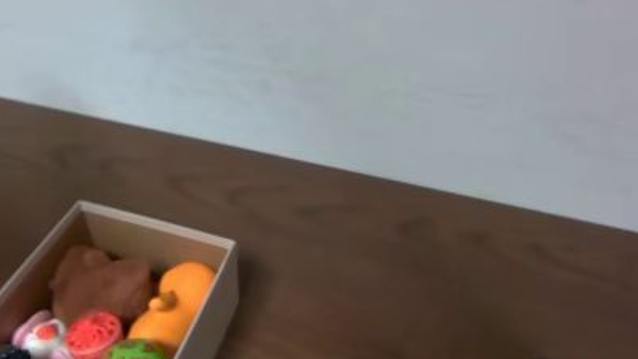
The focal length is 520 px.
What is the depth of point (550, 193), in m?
0.69
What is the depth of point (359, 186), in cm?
74.9
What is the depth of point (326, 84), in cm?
68.6
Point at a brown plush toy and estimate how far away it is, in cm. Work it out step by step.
Pixel: (103, 284)
Edge pixels: (50, 285), (151, 283)
Size in pixels = √((151 - 50)² + (285 - 283)²) = 101 px
Physical size ≈ 10.5 cm
Distance = focal length · physical size / size in pixels = 520 · 10.5 / 101 = 54.1 cm
